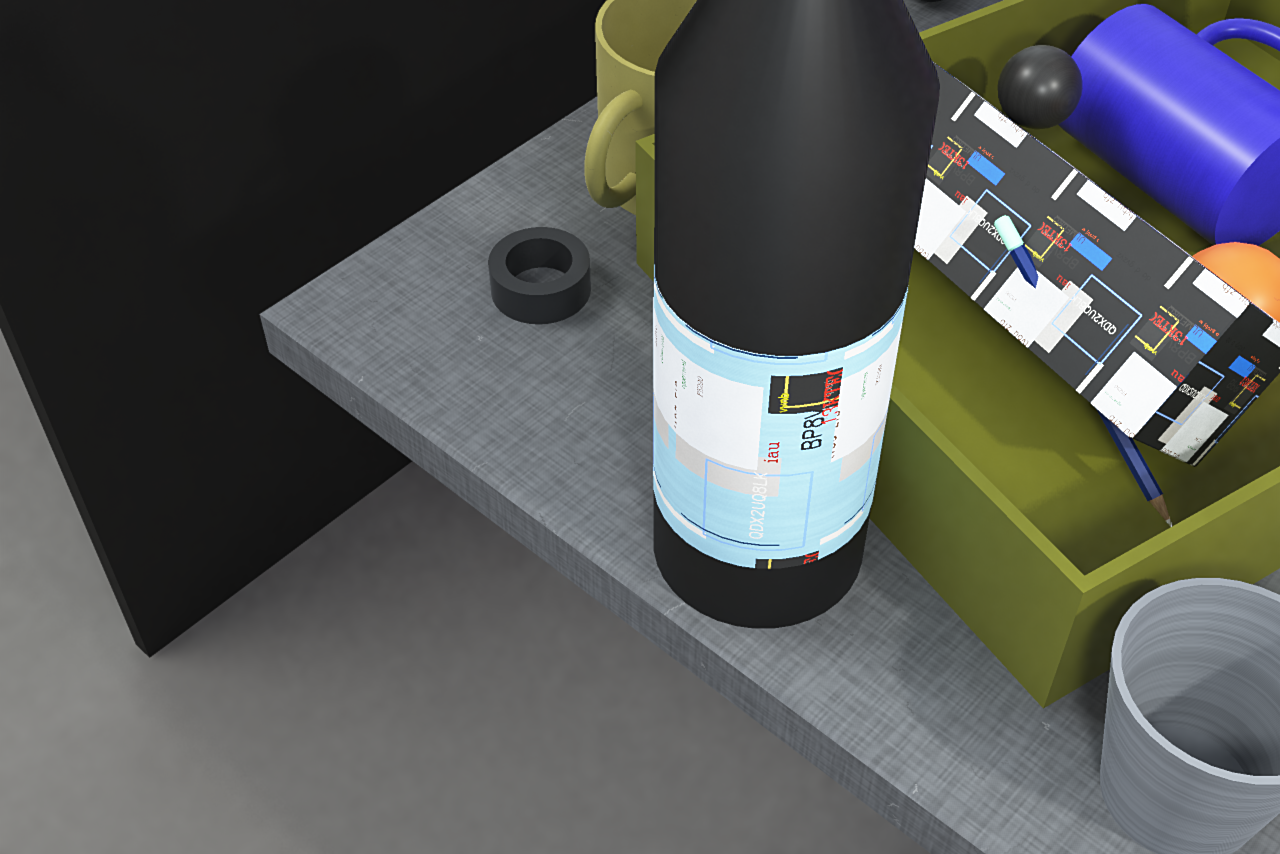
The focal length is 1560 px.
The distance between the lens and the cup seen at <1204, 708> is 58cm.
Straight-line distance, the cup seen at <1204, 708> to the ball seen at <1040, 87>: 31cm.
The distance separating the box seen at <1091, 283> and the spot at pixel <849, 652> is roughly 18cm.
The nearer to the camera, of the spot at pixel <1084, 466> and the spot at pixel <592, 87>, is the spot at pixel <1084, 466>.
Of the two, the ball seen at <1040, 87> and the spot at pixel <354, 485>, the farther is the spot at pixel <354, 485>.
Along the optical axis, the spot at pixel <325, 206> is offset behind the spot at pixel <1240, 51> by 33cm.
